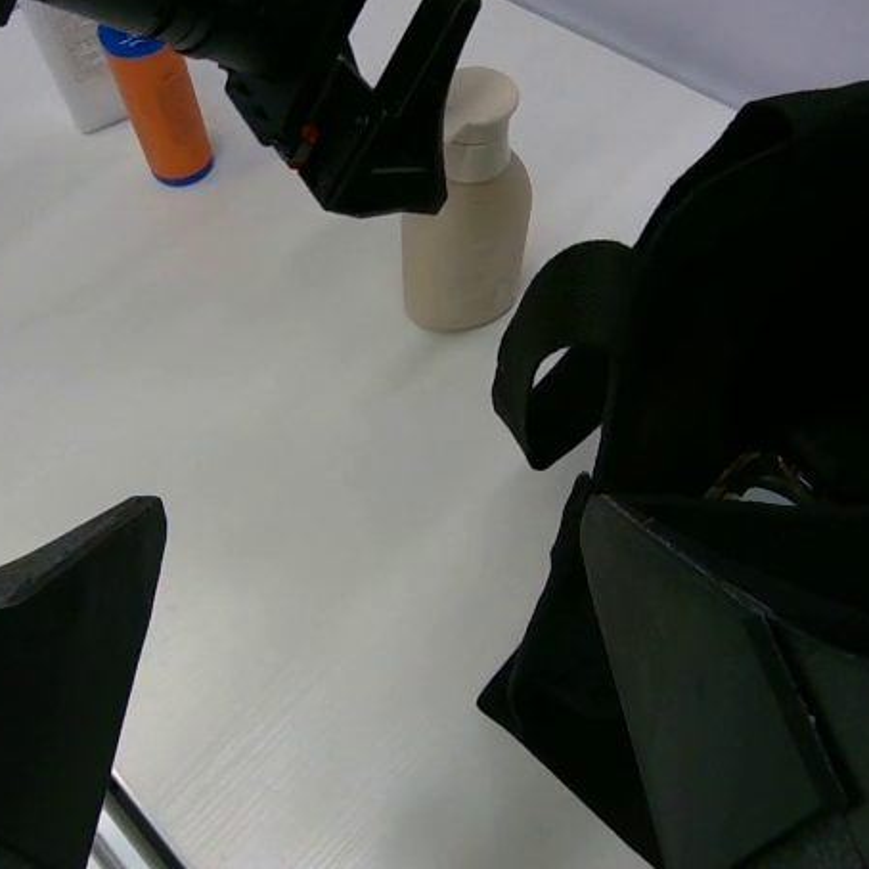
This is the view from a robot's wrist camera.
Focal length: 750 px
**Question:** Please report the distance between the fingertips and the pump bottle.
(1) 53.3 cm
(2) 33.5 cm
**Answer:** 2

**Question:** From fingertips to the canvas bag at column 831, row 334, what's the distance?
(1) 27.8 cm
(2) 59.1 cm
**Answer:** 1

